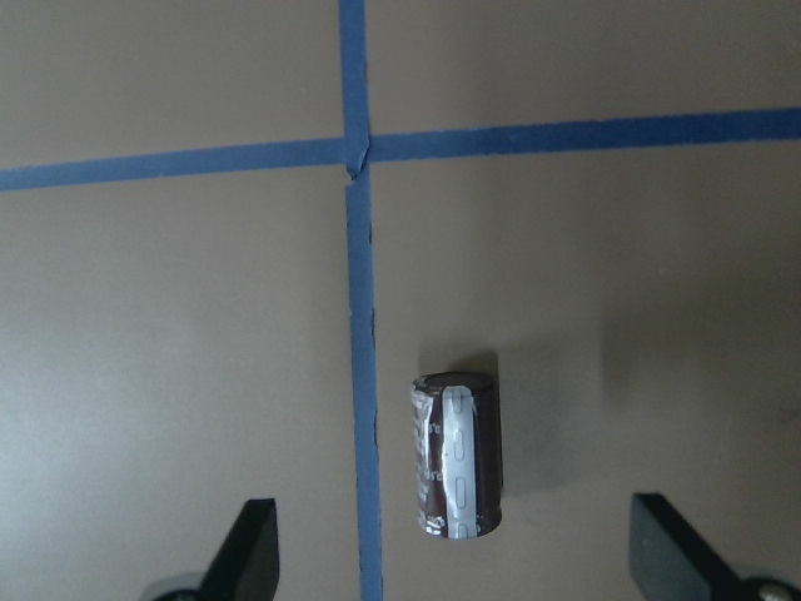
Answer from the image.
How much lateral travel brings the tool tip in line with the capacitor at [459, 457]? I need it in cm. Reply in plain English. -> In the left-right direction, the capacitor at [459, 457] is displaced from the claw by 0.6 centimetres right.
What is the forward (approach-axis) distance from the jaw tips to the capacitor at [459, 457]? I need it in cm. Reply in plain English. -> Looking down the gripper's axis, the fingertips are behind the capacitor at [459, 457] by 3.2 centimetres.
